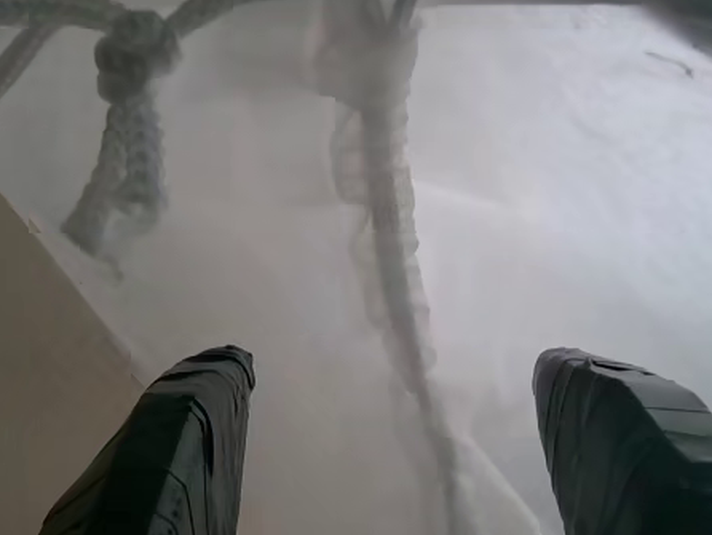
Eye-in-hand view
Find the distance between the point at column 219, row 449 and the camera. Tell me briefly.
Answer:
Close to 0.08 m.
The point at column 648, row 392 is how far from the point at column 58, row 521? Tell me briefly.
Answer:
roughly 0.07 m
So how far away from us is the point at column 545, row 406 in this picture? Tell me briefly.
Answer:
0.10 m, roughly.
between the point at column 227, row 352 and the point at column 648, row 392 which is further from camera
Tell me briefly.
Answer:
The point at column 227, row 352 sits farther back.
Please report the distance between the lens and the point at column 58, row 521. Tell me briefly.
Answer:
Its depth is about 0.06 m.
